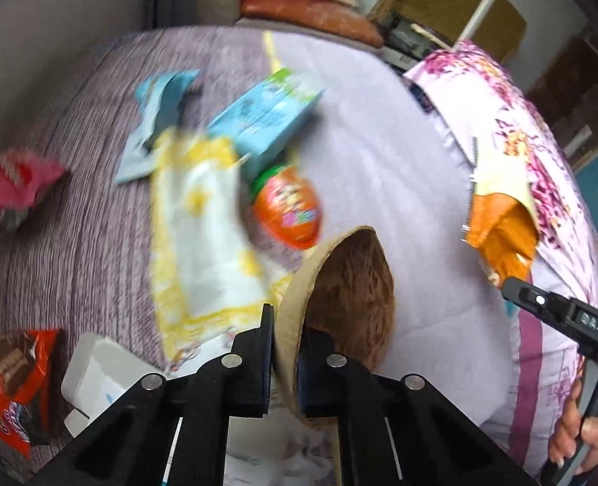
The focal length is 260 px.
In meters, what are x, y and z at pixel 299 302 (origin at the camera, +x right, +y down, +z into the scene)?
(0.000, 0.022, 0.091)

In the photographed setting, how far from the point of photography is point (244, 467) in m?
0.092

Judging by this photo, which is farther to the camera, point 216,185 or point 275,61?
point 275,61

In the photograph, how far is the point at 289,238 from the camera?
0.180 meters

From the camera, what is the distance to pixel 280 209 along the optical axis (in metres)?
0.175

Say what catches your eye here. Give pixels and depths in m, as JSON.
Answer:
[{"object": "bed", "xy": [392, 144], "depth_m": 0.273}, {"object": "brown bowl", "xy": [350, 294], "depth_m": 0.153}]

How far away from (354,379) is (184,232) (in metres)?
0.121

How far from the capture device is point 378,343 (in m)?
0.152

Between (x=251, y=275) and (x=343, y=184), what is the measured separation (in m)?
0.122

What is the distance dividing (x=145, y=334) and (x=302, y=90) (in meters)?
0.235

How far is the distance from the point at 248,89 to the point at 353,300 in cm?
23.9

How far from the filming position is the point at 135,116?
18.9 cm

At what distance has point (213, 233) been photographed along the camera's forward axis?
0.144m

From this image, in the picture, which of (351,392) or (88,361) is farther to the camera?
(88,361)

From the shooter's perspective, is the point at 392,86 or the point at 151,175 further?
the point at 392,86

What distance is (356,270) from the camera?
0.485ft

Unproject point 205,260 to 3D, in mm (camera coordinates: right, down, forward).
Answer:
(-54, 10, 142)

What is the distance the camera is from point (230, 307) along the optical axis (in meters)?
0.143
